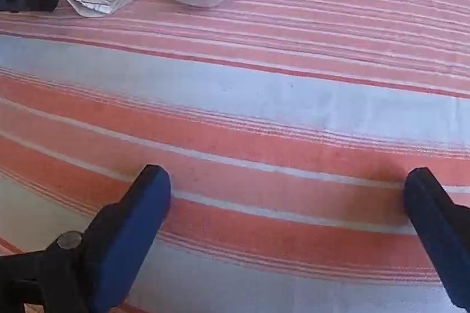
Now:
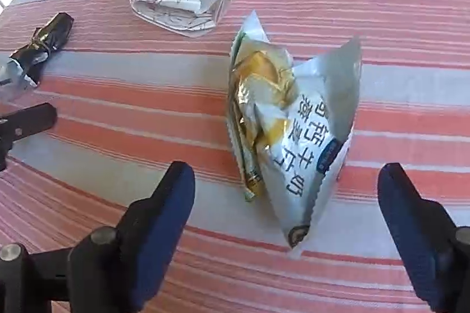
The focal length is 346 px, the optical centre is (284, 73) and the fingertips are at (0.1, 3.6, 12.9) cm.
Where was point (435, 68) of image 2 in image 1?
[367, 85]
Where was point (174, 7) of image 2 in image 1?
out of view
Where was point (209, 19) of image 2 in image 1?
[106, 0]
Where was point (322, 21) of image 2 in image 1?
[235, 14]
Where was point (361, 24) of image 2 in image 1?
[281, 22]
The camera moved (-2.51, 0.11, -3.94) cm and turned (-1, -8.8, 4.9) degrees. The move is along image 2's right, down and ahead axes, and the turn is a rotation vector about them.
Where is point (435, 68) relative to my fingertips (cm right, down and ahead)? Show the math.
Same point in image 1: (367, 85)
Lens distortion: too large to triangulate
Estimated depth ≈ 17.2 cm
Right of the camera ≈ 8.0 cm
Down from the camera ≈ -0.3 cm
Offset = (right, down, depth) - fingertips = (8.0, -0.3, 17.2) - (0.1, 3.6, 12.9) = (7.9, -3.9, 4.3) cm
Is that point where the fingertips would close? no
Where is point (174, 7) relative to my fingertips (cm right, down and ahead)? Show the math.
Same point in image 1: out of view, so can't triangulate
Estimated depth ≈ 19.5 cm
Right of the camera ≈ -6.5 cm
Down from the camera ≈ -3.9 cm
Offset = (right, down, depth) - fingertips = (-6.5, -3.9, 19.5) - (0.1, 3.6, 12.9) = (-6.6, -7.5, 6.6) cm
Is that point where the fingertips would close? no
